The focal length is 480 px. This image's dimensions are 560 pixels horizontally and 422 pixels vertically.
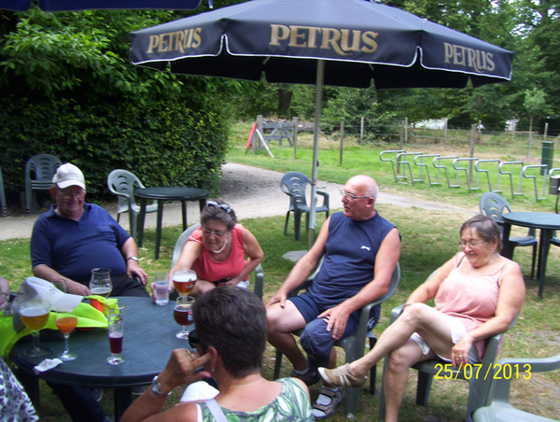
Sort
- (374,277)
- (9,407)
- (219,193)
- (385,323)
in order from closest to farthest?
(9,407) < (374,277) < (385,323) < (219,193)

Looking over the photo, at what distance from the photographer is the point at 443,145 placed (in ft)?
67.2

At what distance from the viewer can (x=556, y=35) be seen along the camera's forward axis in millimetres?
29594

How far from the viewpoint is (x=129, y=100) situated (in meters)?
7.80

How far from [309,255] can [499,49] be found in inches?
101

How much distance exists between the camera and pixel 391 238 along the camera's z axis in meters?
2.94

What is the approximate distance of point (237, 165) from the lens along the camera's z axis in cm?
1452

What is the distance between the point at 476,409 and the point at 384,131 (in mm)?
23405

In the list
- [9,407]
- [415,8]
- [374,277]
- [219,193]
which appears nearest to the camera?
[9,407]

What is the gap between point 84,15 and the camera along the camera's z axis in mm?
7254

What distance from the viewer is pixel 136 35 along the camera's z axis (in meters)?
4.41

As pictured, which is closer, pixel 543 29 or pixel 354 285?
pixel 354 285

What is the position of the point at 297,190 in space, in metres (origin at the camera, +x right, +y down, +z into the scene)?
(0.23, -0.27, 6.54)

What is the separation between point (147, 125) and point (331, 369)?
20.7 ft

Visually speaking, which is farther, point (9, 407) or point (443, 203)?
point (443, 203)

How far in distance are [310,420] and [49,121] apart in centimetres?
707

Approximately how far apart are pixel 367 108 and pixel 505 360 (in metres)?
24.2

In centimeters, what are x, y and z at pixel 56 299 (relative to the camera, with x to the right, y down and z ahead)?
(-93, 37, 202)

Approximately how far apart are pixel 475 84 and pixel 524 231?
3.23 meters

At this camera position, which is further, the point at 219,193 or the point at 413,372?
the point at 219,193

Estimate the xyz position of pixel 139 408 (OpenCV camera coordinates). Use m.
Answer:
(-0.45, 0.63, 1.54)

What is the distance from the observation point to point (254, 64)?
584 centimetres

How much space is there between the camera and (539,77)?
2833cm
